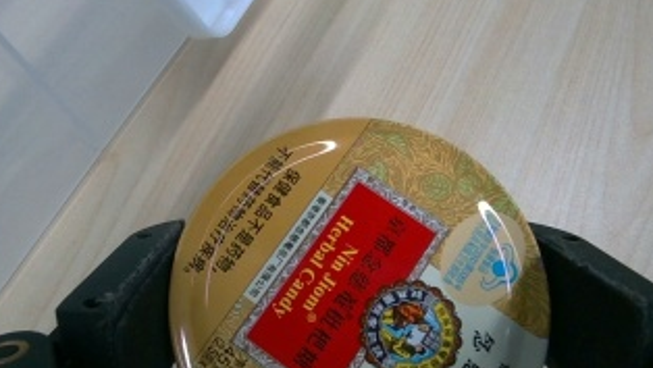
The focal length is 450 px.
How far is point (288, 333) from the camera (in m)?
0.075
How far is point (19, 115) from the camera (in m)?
0.162
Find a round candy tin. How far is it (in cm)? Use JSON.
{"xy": [360, 298], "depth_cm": 7.6}
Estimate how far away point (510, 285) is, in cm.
7.8
